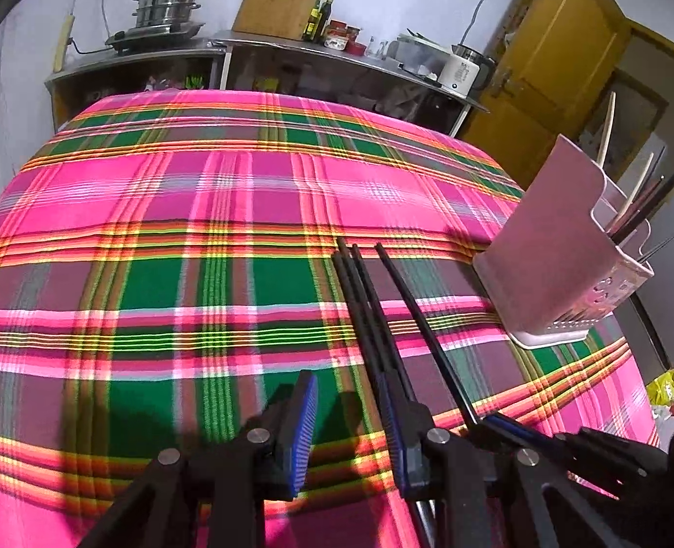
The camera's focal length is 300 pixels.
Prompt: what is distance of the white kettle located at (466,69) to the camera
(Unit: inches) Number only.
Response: 37.4

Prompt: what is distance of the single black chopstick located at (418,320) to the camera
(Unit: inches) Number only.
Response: 7.2

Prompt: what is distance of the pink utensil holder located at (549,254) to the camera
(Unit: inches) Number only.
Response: 6.8

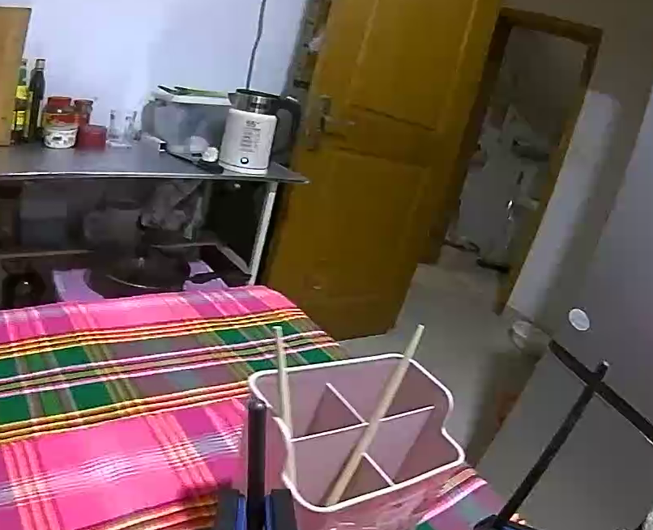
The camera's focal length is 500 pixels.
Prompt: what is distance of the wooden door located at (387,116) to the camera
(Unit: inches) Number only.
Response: 69.4

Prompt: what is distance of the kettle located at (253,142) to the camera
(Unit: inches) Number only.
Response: 54.0

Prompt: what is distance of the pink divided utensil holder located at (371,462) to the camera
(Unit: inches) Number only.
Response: 12.6

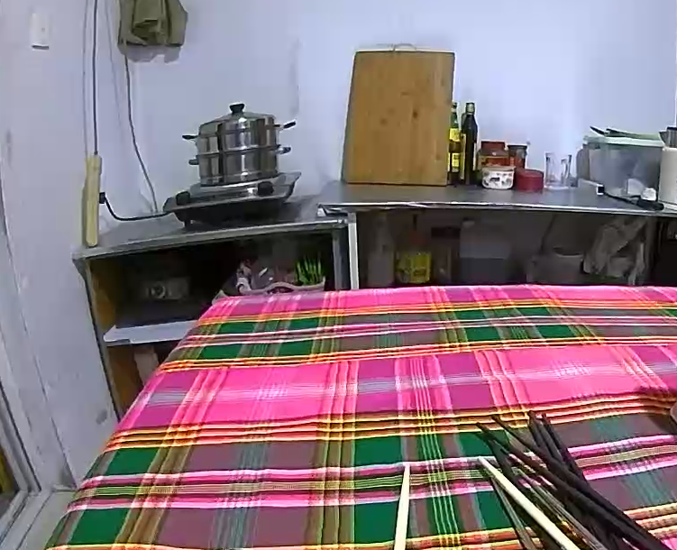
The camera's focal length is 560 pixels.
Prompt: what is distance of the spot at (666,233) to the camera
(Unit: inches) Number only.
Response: 65.5

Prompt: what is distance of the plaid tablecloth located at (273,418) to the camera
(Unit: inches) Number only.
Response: 17.4

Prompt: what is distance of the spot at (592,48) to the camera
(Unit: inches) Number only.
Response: 64.5

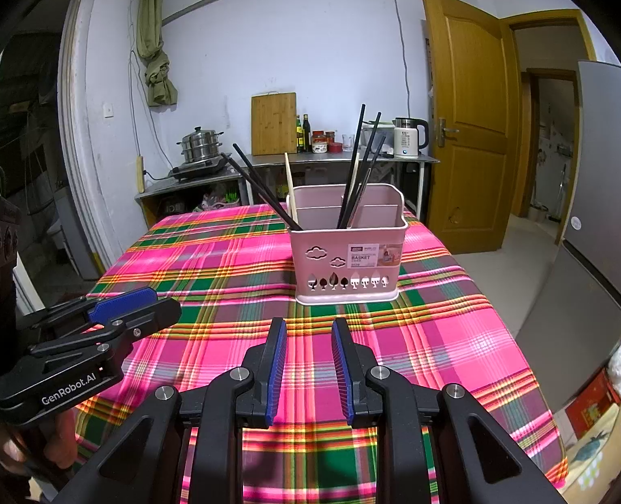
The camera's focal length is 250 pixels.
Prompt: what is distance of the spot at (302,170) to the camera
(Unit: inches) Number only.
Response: 64.1

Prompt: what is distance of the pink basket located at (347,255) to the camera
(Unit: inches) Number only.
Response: 12.0

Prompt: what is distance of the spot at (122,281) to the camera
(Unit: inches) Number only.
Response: 16.2

